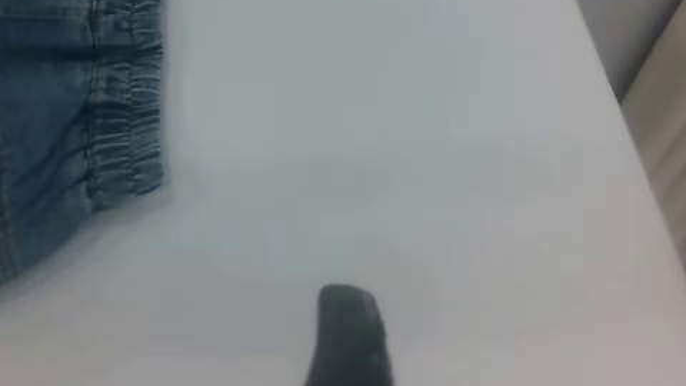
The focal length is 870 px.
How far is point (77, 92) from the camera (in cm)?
50.9
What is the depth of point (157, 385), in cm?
42.2
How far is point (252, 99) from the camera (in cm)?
51.6
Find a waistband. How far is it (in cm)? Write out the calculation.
Position in the image: (129, 56)
Endpoints: (93, 58), (162, 60)
Apparent size = sqrt((162 - 93)^2 + (60 - 58)^2) = 69 px
True size ≈ 4.1 cm
Depth = focal length * true size / apparent size = 870 * 4.1 / 69 = 51.7 cm
